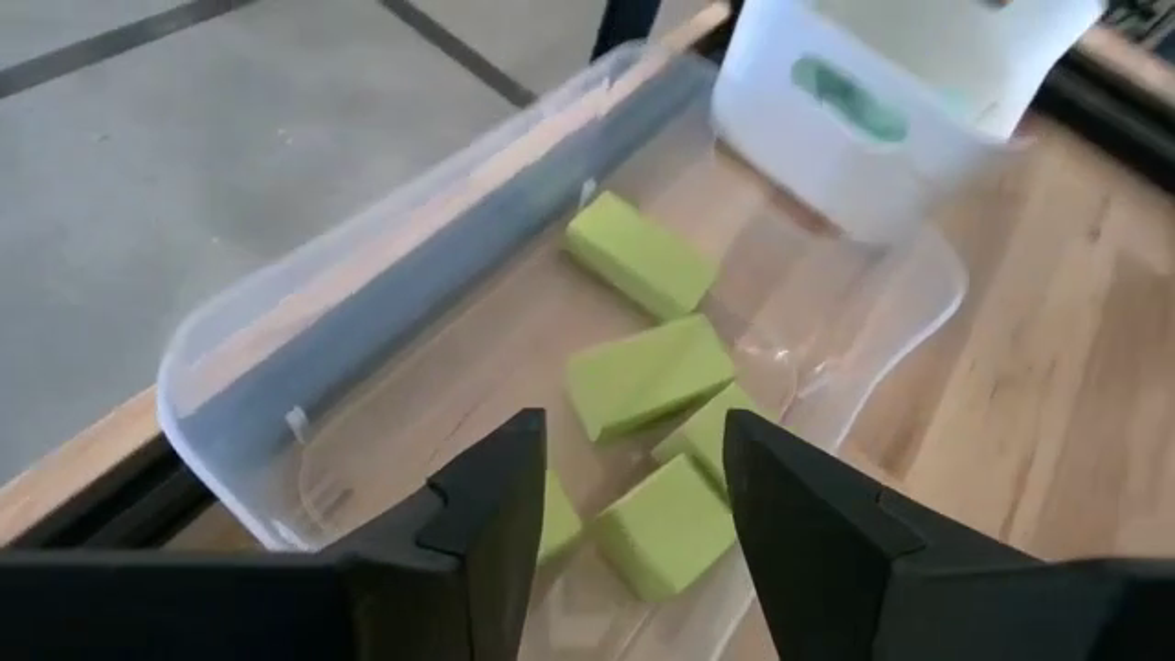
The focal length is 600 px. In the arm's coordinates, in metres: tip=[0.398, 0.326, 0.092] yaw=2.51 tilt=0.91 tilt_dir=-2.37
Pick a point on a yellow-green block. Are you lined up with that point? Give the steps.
Yellow-green block: pixel (637, 256)
Where the gripper would land if lowered vertically: (564, 547)
Error right in the picture ~ 0.026 m
Error up in the picture ~ 0.111 m
Picture right, in the arm's axes = (cos(yaw), sin(yaw)) = (cos(2.51), sin(2.51)) = (-0.807, 0.590)
Picture up, in the arm's axes = (-sin(yaw), cos(yaw)) = (-0.590, -0.807)
Move = error right * picture right + error up * picture up = 0.026 * (-0.807, 0.590) + 0.111 * (-0.590, -0.807) = (-0.086, -0.074) m
Target = tip + move = (0.398, 0.326) + (-0.086, -0.074) = (0.312, 0.252) m
Length of the move = sqrt((-0.086)**2 + (-0.074)**2) = 0.113 m
Lined up (within 0.02 m)? 0.113 >= 0.02, so no
